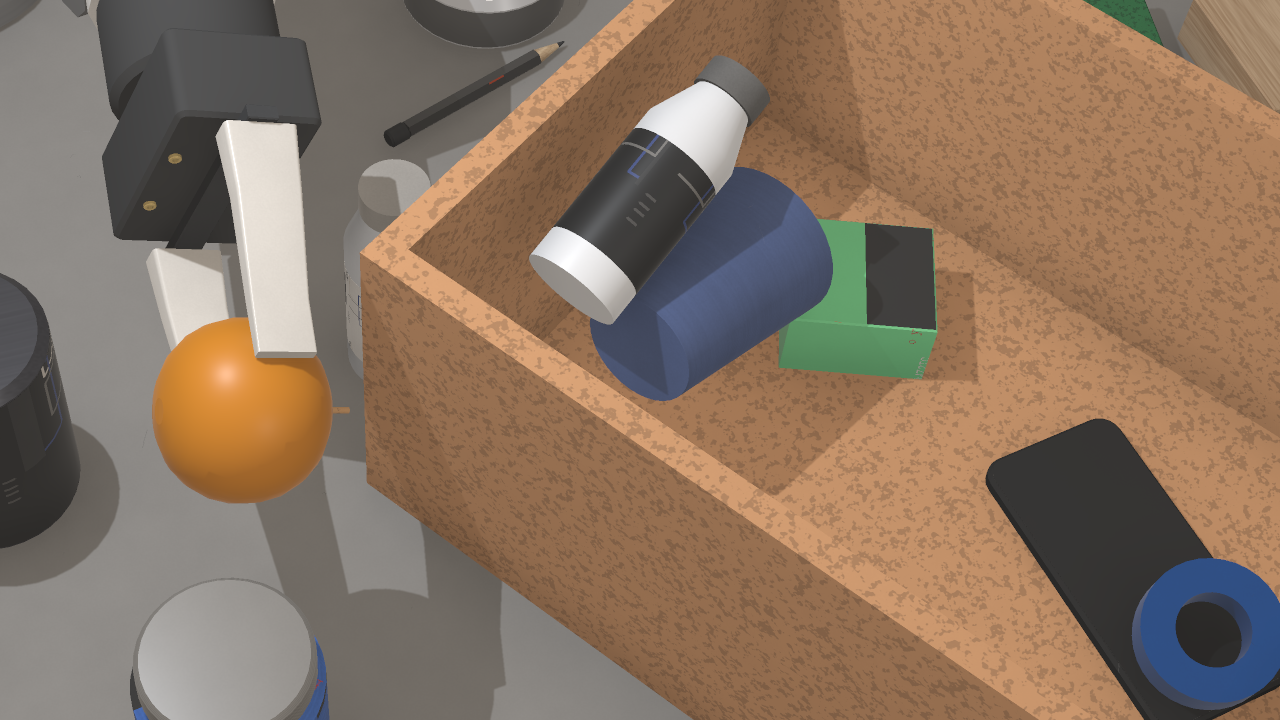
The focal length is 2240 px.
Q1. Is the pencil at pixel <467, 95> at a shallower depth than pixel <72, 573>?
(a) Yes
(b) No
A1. b

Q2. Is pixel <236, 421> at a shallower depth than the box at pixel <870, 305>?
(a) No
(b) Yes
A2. b

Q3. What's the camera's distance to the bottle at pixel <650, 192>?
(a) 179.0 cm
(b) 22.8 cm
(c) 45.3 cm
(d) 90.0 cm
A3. d

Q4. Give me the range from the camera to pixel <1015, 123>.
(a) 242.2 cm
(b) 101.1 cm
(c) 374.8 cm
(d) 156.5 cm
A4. b

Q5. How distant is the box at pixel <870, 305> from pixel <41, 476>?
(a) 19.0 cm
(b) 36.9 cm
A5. b

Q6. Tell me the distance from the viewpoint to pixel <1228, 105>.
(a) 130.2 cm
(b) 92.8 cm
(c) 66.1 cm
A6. b

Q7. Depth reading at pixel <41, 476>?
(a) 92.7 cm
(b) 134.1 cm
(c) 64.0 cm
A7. a

